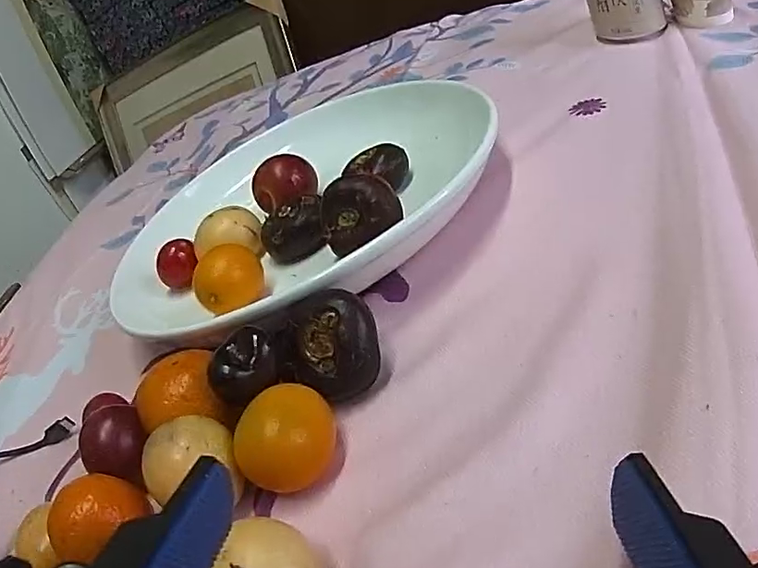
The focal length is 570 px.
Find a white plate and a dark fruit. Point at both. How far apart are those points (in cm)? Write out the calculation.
White plate: pixel (444, 125), depth ≈ 35.3 cm
Dark fruit: pixel (361, 204), depth ≈ 26.0 cm
Gap in the image plane ≈ 8.2 cm
Depth gap = 35.3 − 26.0 = 9.3 cm
Straight-line distance = √(gap in the image plane² + depth gap²) = √(8.2² + 9.3²) = 12.4 cm
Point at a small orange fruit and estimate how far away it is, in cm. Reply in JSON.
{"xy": [227, 275], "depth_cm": 26.5}
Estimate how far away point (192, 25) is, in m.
1.310
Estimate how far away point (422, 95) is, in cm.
37.4
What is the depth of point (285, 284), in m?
0.292
